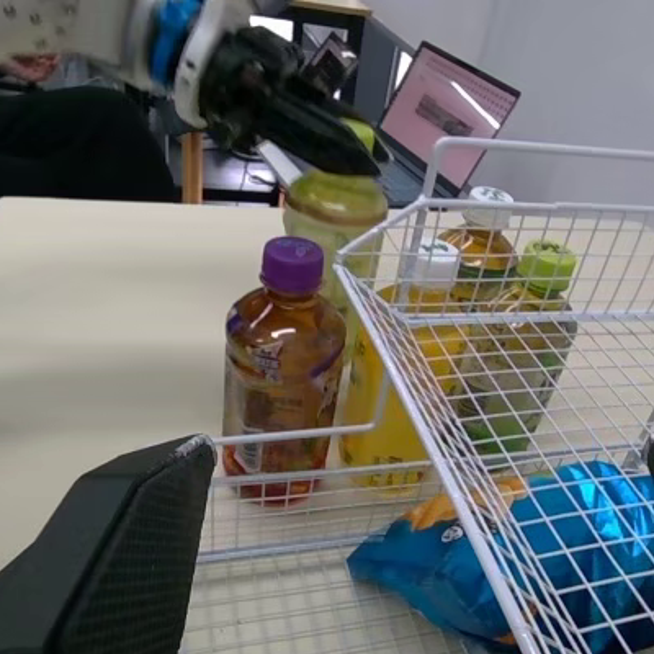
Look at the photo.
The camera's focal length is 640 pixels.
Grasp planning: width of the green cap at (548, 262) (mm)? Use a full sentence.
=> Edge to edge, the green cap at (548, 262) spans 28 mm.
Depth of the green cap at (548, 262) from the viewer (mm)? Use a full sentence.
=> The camera depth at the green cap at (548, 262) is 336 mm.
In the actual world, the green cap at (548, 262) is how far from the purple-capped bottle at (286, 334) (mm)? Use a full sentence.
=> Going straight from the green cap at (548, 262) to the purple-capped bottle at (286, 334) covers 142 mm.
How far back from the lens is the purple-capped bottle (mm)? Use a full sentence.
=> From where the picture was taken, the purple-capped bottle is about 308 mm away.
